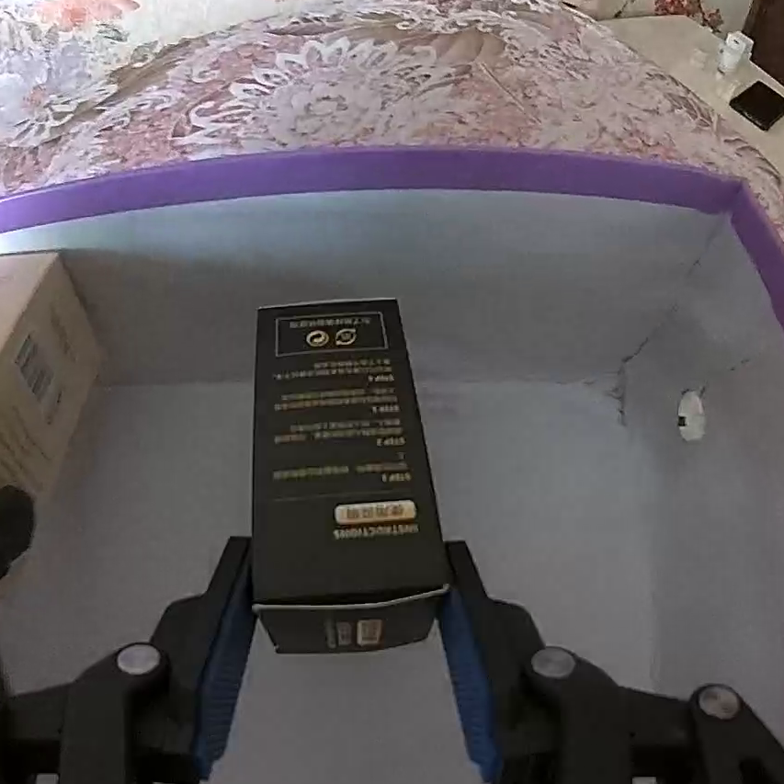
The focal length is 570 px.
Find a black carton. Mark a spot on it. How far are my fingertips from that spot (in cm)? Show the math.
Where the fingertips would meet: pixel (353, 568), depth ~ 12.9 cm
Black carton: pixel (347, 536), depth ~ 10.8 cm
Ahead = object depth - fingertip depth = 10.8 - 12.9 = -2.1 cm
Right of the fingertips ~ -0.1 cm
Down from the fingertips ~ -1.2 cm
Distance = sqrt(ahead**2 + right**2 + down**2) = sqrt((-2.1)**2 + (-0.1)**2 + (-1.2)**2) = 2.4 cm
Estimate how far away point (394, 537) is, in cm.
10.8
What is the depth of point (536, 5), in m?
0.372
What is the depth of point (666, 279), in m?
0.151
